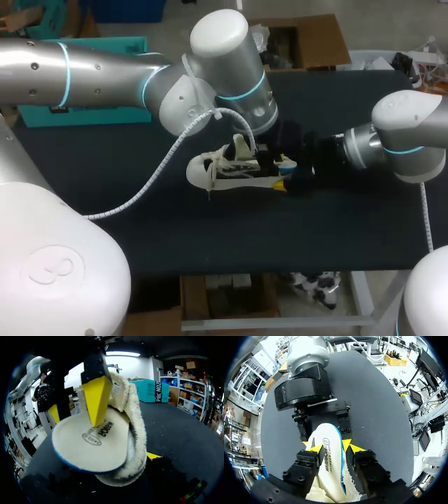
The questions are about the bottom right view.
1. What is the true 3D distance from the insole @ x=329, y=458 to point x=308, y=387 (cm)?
approximately 11.4 centimetres
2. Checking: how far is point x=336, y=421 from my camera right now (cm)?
approximately 18.7 centimetres
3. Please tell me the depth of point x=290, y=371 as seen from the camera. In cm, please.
approximately 11.0 centimetres
